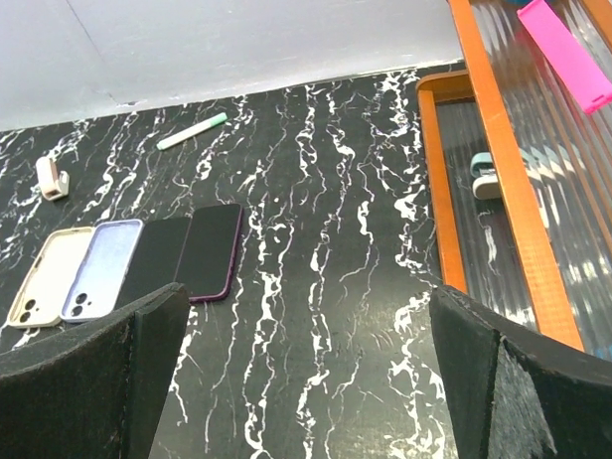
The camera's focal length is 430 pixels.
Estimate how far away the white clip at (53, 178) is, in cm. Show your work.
True size ~ 6.7 cm
Endpoints: (53, 159), (53, 200)
Size in pixels = 200 - 159 = 41 px
Distance from the camera = focal length * true size / size in pixels = 430 * 6.7 / 41 = 70.3 cm
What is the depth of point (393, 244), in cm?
49.7
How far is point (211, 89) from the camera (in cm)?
76.9
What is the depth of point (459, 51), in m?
0.68
